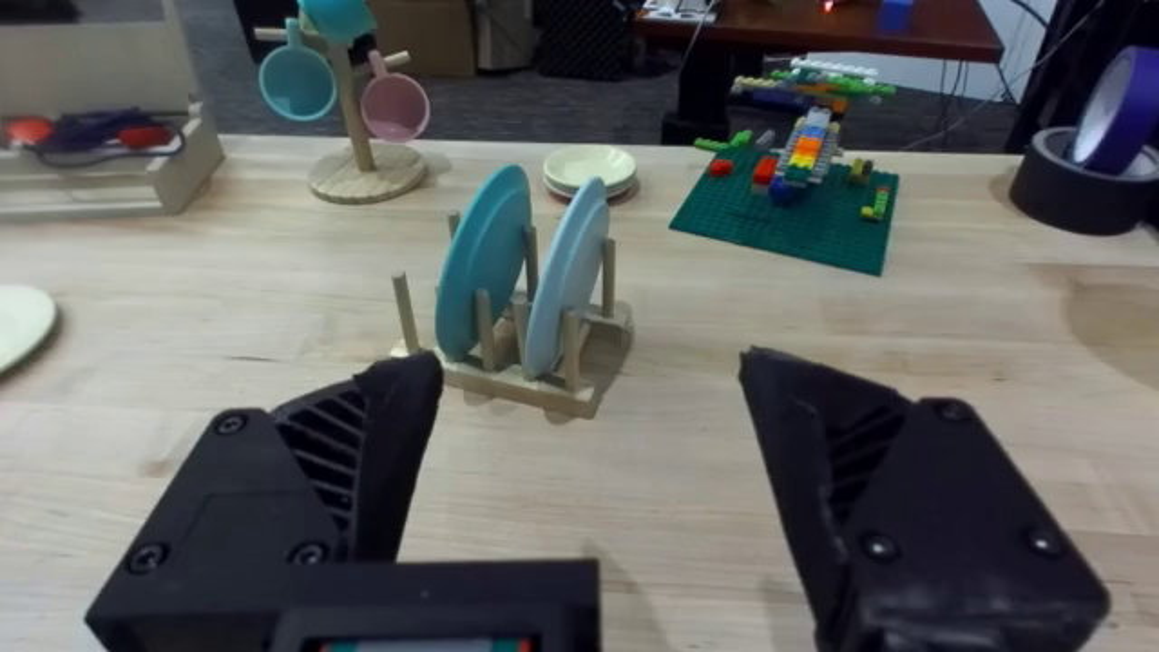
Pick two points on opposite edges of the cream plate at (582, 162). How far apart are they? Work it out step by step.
Real span ≈ 7.9 cm
Edge pixels: (544, 173), (633, 159)
Span in pixels = sqrt((633 - 544)^2 + (173 - 159)^2) = 90 px
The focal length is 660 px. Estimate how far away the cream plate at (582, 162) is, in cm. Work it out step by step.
Distance = focal length * real span / span in pixels = 660 * 7.9 / 90 = 57.9 cm
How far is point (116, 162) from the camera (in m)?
0.540
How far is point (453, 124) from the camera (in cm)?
271.9
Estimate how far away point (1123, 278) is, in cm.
47.3
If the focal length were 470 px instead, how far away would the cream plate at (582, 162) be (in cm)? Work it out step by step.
Distance = focal length * real span / span in pixels = 470 * 7.9 / 90 = 41.3 cm
